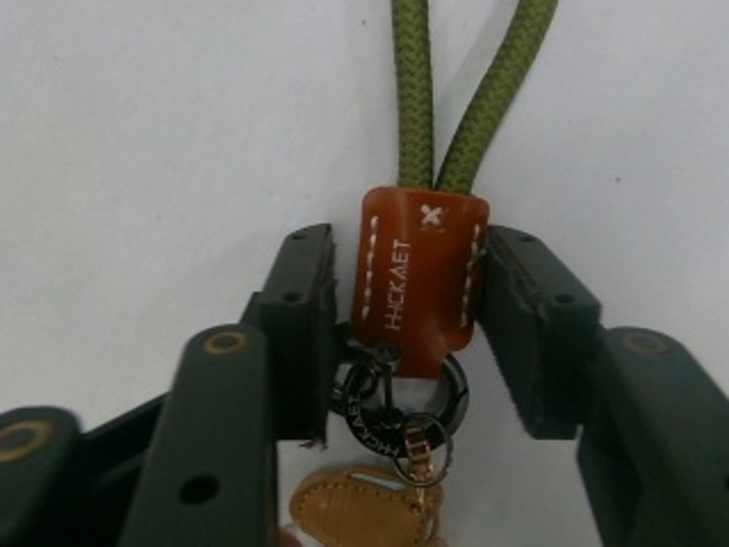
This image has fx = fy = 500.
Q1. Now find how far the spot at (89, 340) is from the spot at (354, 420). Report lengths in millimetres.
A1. 65 mm

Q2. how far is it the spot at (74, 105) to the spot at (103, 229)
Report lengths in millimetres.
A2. 26 mm

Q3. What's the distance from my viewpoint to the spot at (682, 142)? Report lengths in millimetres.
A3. 104 mm

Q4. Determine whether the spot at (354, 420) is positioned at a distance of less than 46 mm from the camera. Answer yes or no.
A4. No

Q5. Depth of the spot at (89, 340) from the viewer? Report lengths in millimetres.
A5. 115 mm

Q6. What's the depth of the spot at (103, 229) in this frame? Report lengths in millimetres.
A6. 110 mm

